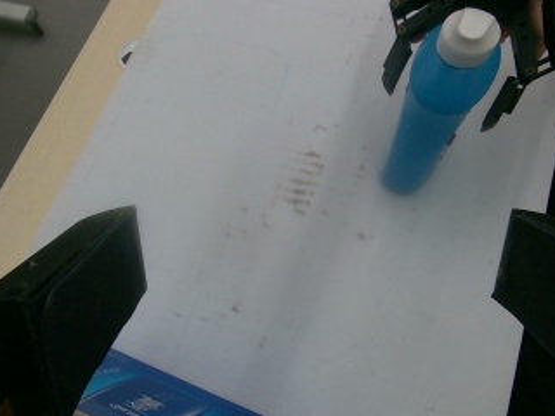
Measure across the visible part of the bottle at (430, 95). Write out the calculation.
Physical size ≈ 4.2 cm
Edges: (410, 82), (464, 118)
Apparent size = √((464 − 410)² + (118 − 82)²) = 65 px
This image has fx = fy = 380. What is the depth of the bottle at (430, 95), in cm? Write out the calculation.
Distance = focal length × physical size / apparent size = 380 × 4.2 / 65 = 24.6 cm
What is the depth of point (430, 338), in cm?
34.6
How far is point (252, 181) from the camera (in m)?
0.411
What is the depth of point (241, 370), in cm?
35.5
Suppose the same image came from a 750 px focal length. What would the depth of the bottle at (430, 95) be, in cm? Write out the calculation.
Distance = focal length × physical size / apparent size = 750 × 4.2 / 65 = 48.5 cm
